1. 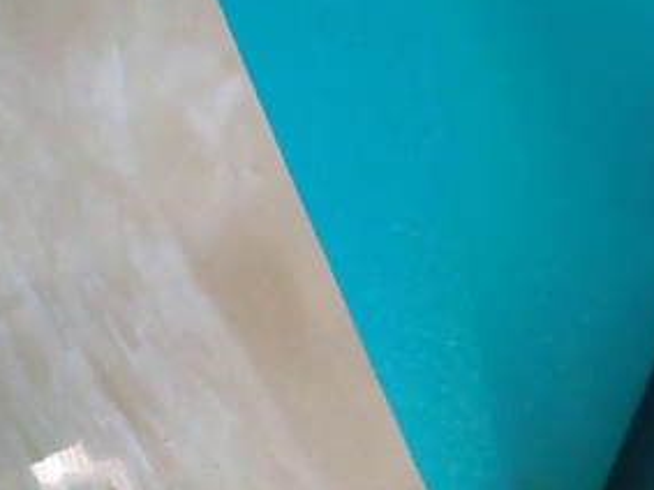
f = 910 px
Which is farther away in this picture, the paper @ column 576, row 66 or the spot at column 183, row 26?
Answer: the spot at column 183, row 26
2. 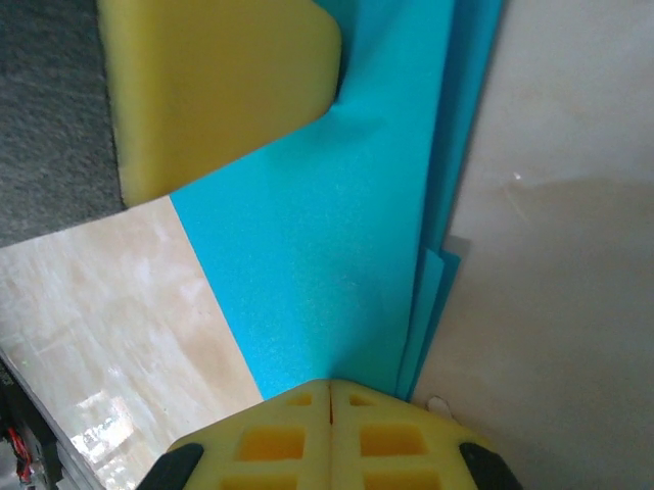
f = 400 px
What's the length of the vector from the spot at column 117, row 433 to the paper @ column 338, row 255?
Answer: 194mm
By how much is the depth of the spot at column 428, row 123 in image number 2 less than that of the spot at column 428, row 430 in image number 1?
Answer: 28mm
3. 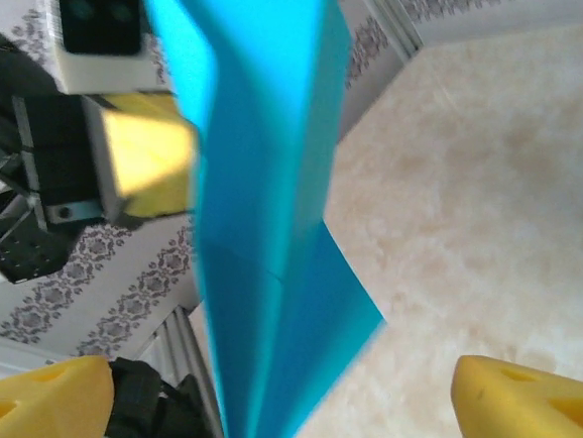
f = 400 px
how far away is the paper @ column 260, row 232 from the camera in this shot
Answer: 109mm
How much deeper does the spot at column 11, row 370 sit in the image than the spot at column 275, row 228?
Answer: 287mm
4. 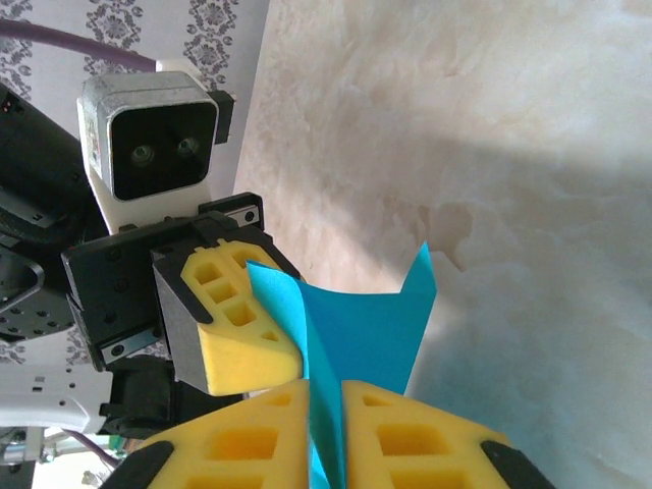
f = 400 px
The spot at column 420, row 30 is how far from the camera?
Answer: 223mm
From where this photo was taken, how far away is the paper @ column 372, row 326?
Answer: 128mm
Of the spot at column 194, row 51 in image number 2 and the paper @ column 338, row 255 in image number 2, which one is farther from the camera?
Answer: the paper @ column 338, row 255 in image number 2
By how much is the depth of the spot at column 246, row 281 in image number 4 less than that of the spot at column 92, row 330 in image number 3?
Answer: 588mm
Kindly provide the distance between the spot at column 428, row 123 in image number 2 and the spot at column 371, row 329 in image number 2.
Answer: 40mm
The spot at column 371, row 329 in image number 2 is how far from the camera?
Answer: 80mm
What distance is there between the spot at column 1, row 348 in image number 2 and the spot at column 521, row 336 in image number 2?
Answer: 432mm
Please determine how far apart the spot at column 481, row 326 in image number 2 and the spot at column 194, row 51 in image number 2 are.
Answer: 59mm
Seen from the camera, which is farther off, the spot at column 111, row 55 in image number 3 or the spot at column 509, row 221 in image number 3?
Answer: the spot at column 509, row 221 in image number 3
